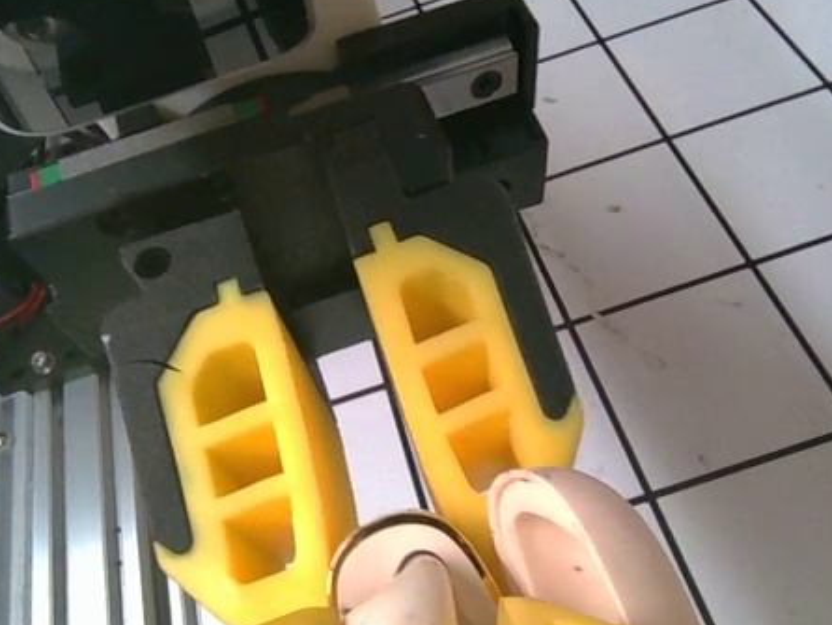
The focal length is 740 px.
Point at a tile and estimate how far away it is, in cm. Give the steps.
Position in the image: (713, 388)
Opposite edges: (618, 406), (797, 347)
Span in the image = √((797 - 618)² + (406 - 347)²) = 188 px
Actual span ≈ 9.2 cm
Distance from the camera = focal length × actual span / span in the image = 740 × 9.2 / 188 = 36.2 cm
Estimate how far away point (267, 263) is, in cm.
12.6
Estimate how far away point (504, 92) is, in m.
0.134
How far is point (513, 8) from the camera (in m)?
0.126
